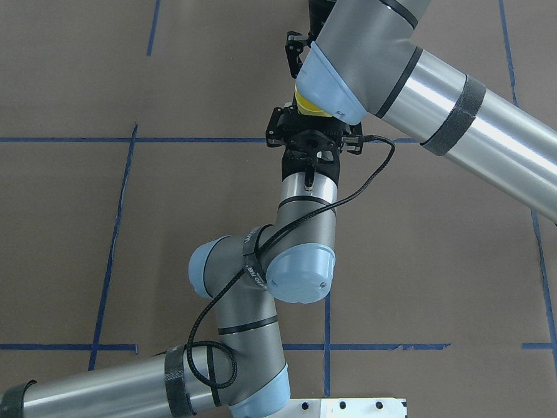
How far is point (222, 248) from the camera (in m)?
0.55
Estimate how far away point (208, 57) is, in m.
0.97
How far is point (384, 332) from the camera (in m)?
0.77
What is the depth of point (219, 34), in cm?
98.7
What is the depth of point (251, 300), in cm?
53.3
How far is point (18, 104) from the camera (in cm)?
92.4
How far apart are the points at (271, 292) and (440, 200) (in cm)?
45.8
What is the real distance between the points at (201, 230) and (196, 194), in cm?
7.4
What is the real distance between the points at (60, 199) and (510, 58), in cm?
98.4
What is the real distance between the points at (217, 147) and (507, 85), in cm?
63.2
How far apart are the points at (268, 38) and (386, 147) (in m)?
0.38
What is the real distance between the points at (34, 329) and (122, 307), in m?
0.15
